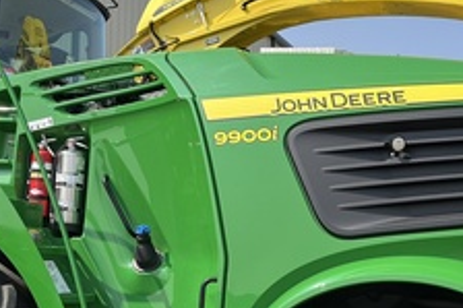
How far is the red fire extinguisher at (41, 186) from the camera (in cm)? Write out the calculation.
Endpoints: (46, 143), (43, 217)
Real size ≈ 32.6 cm
Apparent size = √((46 − 43)² + (217 − 143)²) = 74 px
Focal length ≈ 890 px
Distance = focal length × real size / apparent size = 890 × 32.6 / 74 = 392.1 cm
